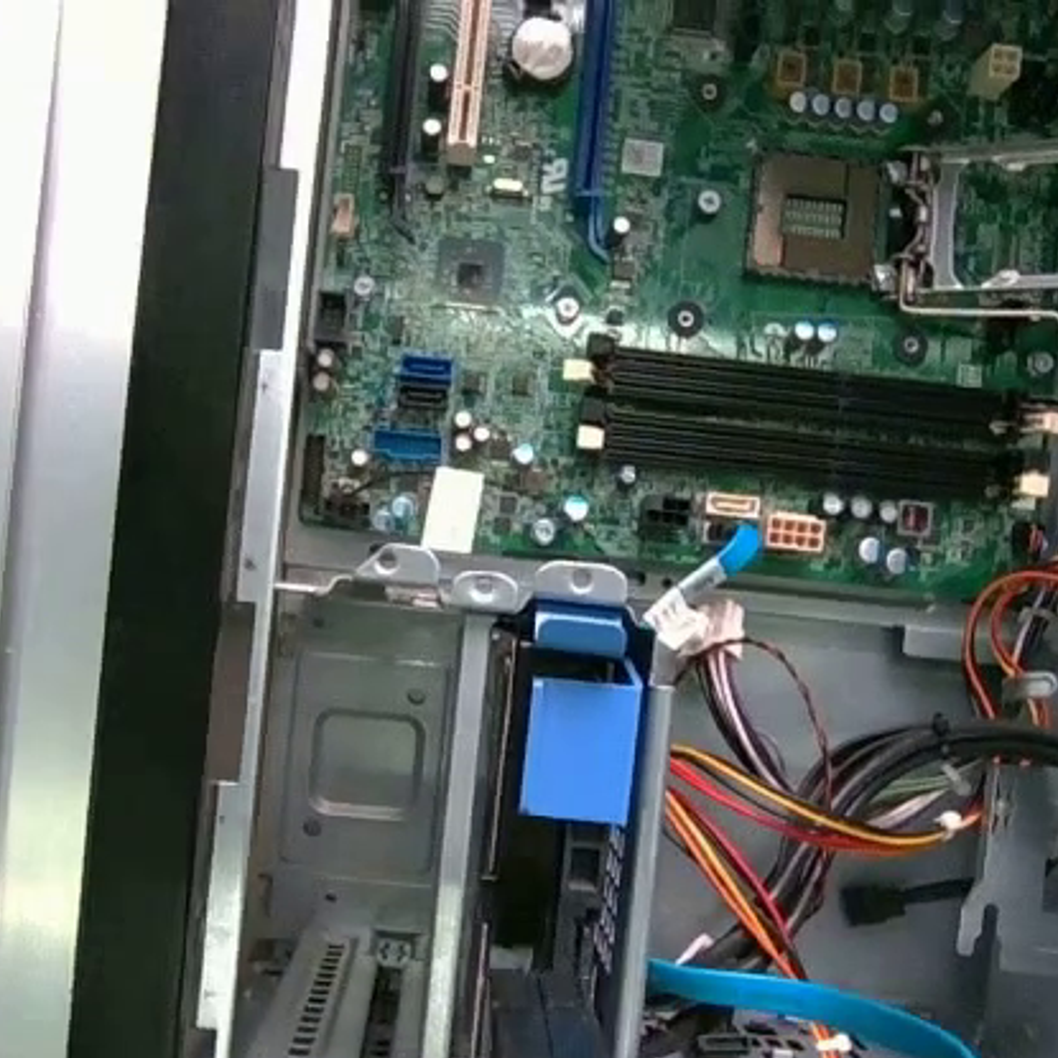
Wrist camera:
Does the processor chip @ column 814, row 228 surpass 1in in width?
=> yes
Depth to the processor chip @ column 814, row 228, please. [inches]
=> 12.9in
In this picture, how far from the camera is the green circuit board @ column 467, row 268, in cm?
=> 32.6cm
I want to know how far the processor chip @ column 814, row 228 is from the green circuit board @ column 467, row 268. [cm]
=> 11.5cm
